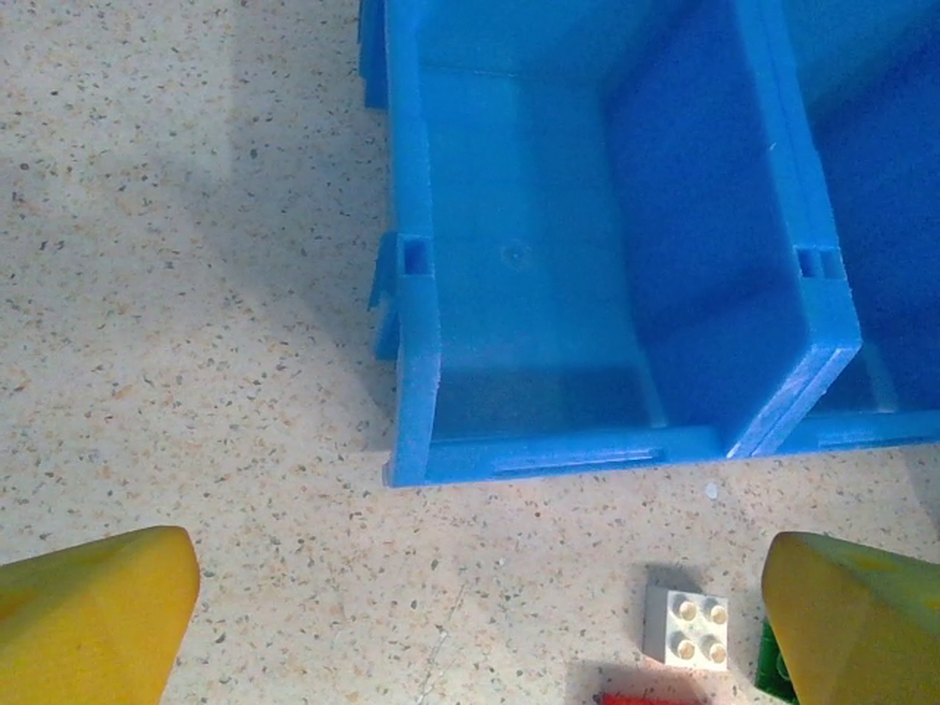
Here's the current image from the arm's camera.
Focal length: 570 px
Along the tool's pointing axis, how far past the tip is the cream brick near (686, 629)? 10.6 cm
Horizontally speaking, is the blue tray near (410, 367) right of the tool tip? no
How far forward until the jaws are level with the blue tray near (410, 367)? 7.7 cm
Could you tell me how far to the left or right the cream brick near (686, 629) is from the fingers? right by 9.5 cm
